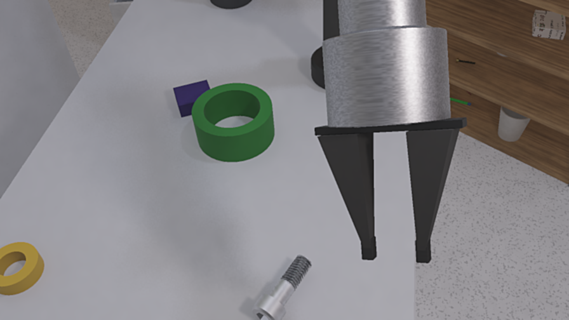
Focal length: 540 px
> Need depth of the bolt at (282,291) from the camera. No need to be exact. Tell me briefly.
The bolt at (282,291) appears at a camera distance of 559mm.
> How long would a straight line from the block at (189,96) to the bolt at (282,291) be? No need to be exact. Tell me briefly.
Measured in 3D, the distance from the block at (189,96) to the bolt at (282,291) is 347mm.
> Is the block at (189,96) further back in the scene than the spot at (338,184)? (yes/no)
Yes
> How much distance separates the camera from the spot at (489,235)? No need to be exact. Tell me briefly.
The z-distance from the camera to the spot at (489,235) is 1379mm.
